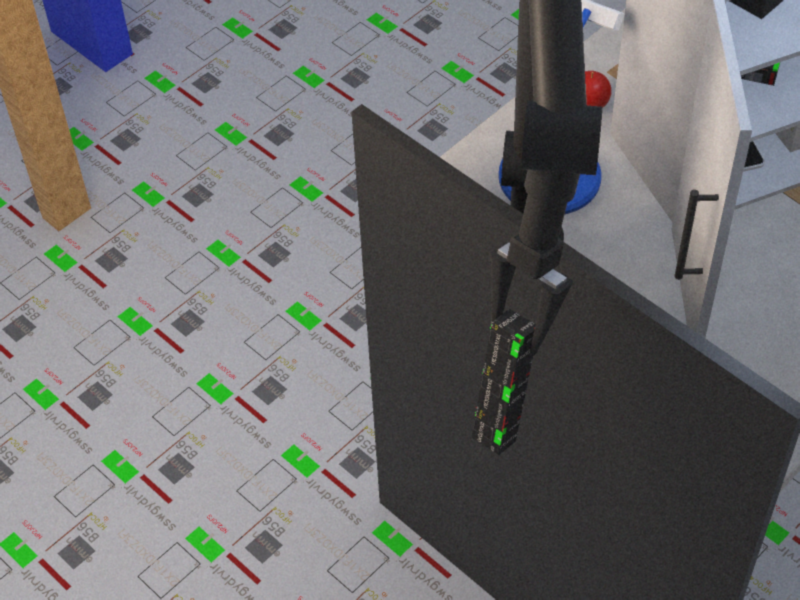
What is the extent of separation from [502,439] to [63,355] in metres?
1.483

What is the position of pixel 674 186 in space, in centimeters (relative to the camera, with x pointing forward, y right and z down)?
(219.3, 39.1, -16.2)

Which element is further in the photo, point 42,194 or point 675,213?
point 42,194

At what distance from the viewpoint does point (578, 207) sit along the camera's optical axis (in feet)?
7.389

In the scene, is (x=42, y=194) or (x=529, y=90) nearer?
(x=529, y=90)

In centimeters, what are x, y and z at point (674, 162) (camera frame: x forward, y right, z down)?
(216.6, 38.6, -19.3)

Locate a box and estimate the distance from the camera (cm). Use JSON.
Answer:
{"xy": [503, 382], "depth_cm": 189.7}

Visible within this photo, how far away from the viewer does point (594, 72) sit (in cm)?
235.4

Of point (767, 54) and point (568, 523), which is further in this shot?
point (568, 523)

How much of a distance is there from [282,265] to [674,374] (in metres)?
1.524

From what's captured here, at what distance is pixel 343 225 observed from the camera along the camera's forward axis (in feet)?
11.064

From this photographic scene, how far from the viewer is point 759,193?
2.259m

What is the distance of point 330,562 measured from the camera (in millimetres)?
2876

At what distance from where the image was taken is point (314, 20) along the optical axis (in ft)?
12.371

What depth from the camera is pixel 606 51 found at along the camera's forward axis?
2463 millimetres

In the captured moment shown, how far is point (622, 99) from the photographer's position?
2263 mm

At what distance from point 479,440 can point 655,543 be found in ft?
1.333

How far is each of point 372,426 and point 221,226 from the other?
24.55 inches
